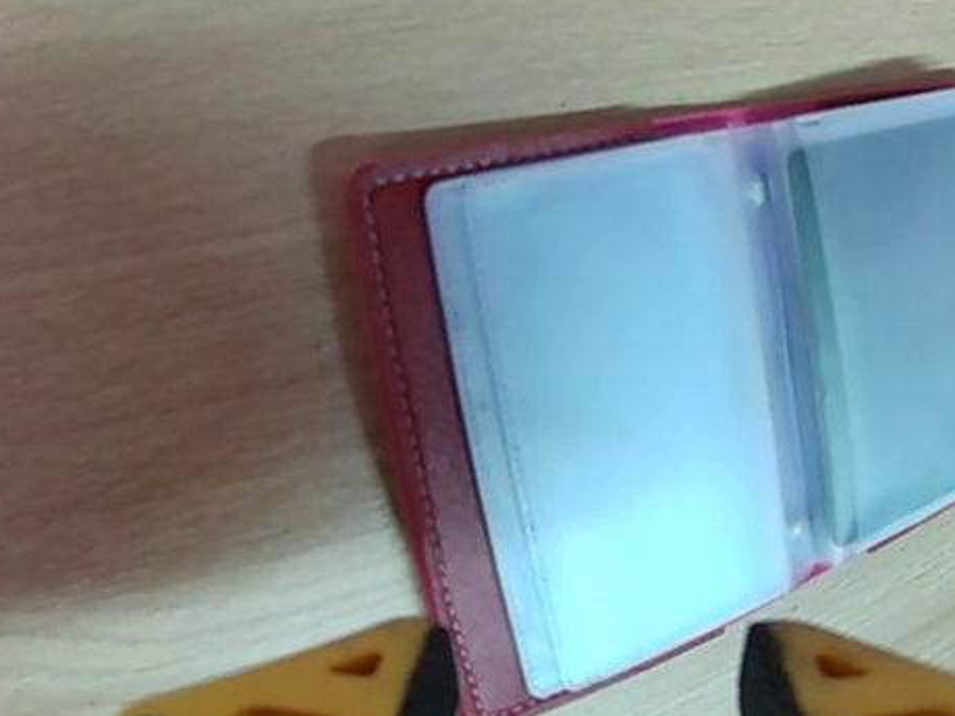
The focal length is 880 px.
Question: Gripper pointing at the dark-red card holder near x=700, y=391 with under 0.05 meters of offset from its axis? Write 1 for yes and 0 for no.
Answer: 1

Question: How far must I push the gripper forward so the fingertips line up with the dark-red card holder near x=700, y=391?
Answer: 7 centimeters

